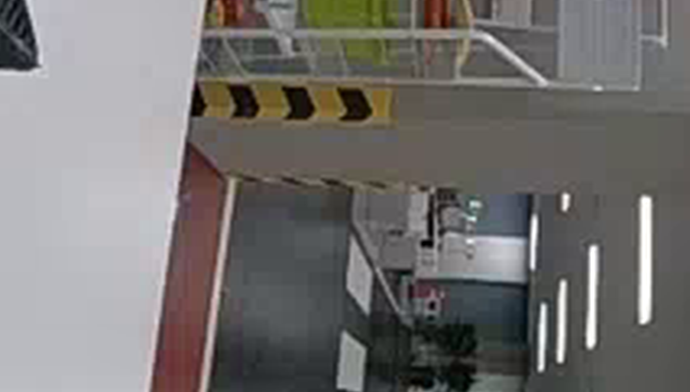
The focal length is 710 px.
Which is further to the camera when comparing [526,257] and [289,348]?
[526,257]

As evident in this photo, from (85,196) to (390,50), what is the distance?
147.4cm

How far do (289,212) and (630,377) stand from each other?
12.858 ft

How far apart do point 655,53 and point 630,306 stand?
4.98 metres

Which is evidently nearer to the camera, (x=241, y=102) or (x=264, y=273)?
(x=241, y=102)

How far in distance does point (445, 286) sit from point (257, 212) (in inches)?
318.04

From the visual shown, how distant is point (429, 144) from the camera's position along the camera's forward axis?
2531 millimetres

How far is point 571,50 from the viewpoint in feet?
5.81

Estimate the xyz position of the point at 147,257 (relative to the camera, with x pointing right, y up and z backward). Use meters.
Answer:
(-0.160, -0.050, -0.561)

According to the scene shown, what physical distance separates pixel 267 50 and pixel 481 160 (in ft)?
2.95

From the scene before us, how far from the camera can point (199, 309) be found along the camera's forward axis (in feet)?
9.81

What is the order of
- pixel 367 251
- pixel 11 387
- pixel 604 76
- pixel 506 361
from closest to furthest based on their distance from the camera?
pixel 11 387 → pixel 604 76 → pixel 367 251 → pixel 506 361

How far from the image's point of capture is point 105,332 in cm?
49.5

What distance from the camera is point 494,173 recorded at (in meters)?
2.76

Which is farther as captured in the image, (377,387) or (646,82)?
(377,387)

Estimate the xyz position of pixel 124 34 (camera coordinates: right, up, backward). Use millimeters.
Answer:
(-160, 116, -511)

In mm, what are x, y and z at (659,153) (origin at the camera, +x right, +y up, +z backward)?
(1066, 139, -2442)

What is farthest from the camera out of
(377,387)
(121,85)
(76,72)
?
(377,387)

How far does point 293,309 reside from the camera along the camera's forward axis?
455.7 centimetres

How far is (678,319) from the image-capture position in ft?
17.47

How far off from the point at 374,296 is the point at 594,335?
254.3 centimetres

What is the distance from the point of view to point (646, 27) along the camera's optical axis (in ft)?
6.84

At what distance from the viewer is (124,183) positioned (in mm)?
514
